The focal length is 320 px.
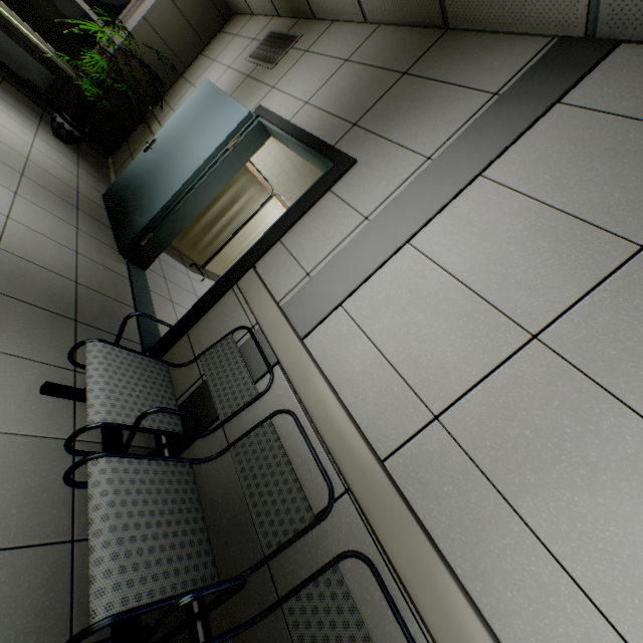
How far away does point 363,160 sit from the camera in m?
2.17

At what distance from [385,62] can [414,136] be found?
992 mm

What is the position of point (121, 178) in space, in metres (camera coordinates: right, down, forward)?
(-2.60, -1.86, 4.17)

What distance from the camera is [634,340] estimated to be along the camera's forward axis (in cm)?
108

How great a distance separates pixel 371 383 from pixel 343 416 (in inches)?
7.9

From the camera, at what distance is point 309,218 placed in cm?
221

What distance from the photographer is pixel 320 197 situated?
2217mm

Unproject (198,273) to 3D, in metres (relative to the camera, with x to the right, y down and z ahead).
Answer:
(-1.96, -0.76, 5.11)

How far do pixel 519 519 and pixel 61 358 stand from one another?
2.46 m

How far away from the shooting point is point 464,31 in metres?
2.17

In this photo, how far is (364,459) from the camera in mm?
1326

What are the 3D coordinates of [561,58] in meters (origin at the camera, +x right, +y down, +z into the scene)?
(1.23, -1.35, 1.65)

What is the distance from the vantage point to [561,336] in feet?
3.90

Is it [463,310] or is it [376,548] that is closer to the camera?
[376,548]

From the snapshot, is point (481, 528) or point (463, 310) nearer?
point (481, 528)

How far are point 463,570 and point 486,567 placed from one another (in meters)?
0.07

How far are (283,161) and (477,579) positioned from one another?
309 inches

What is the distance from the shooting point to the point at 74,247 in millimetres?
2951

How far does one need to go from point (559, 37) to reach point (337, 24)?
92.9 inches

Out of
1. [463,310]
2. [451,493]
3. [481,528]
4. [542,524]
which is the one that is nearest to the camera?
[542,524]

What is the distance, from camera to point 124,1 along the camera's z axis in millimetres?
4855

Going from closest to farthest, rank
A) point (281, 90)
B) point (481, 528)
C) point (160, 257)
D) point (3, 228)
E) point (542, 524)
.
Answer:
point (542, 524), point (481, 528), point (3, 228), point (281, 90), point (160, 257)
